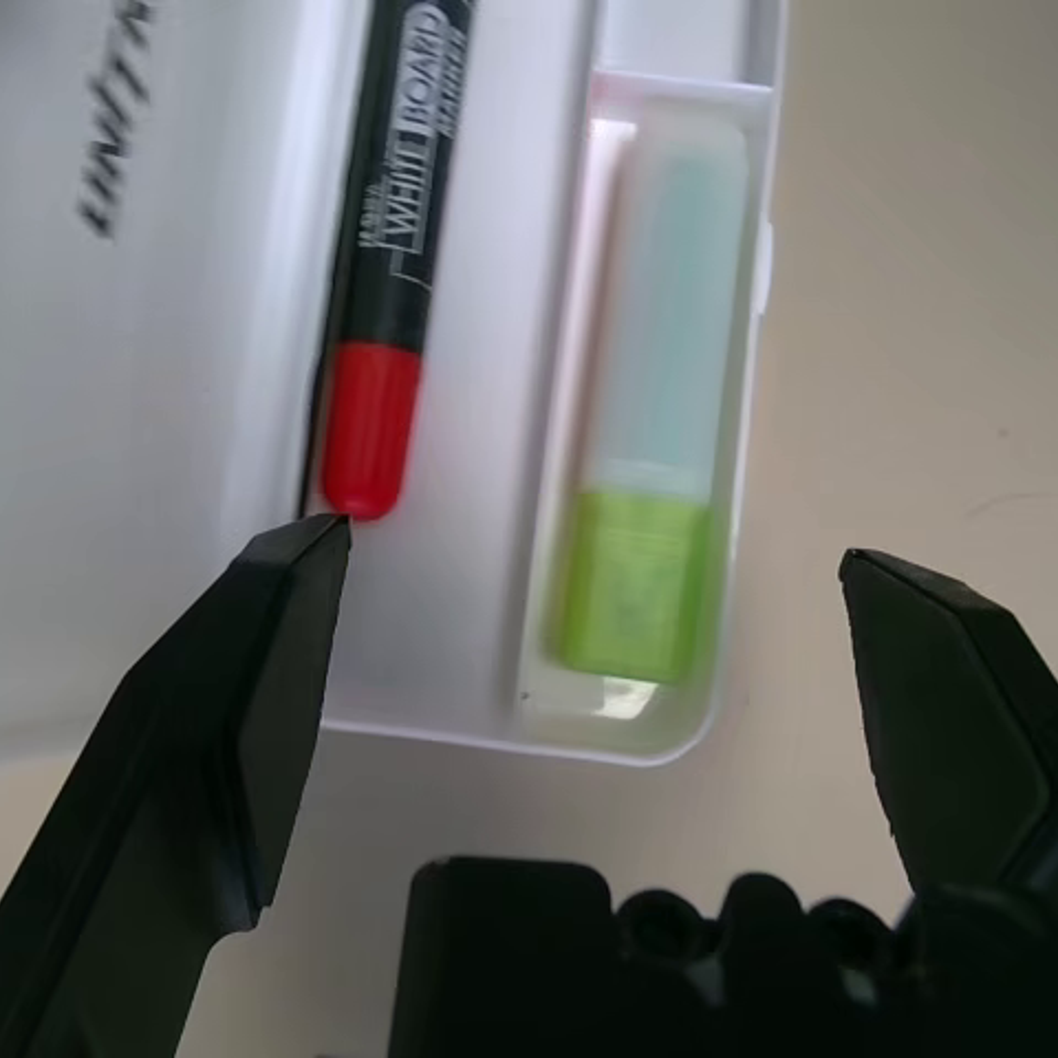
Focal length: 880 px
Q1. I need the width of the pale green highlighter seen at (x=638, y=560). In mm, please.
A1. 26 millimeters

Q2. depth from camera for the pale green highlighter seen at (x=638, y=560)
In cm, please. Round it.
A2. 16 centimeters

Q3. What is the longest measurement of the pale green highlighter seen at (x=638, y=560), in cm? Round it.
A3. 12 centimeters

